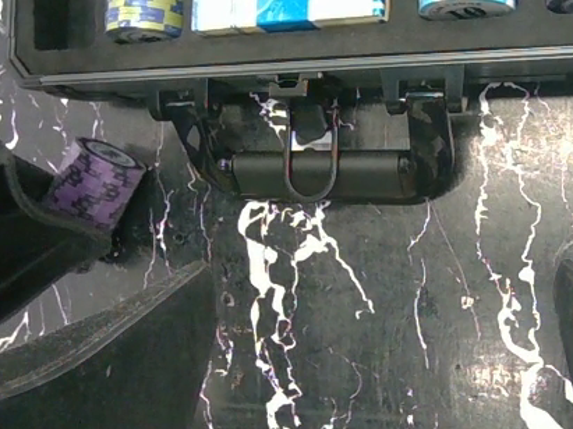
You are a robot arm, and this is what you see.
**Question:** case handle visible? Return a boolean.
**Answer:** True

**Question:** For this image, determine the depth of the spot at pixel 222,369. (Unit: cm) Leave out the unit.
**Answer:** 34.7

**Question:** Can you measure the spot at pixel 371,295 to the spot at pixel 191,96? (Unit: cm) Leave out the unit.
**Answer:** 13.3

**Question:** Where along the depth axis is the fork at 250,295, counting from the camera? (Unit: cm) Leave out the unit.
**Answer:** Fork not visible

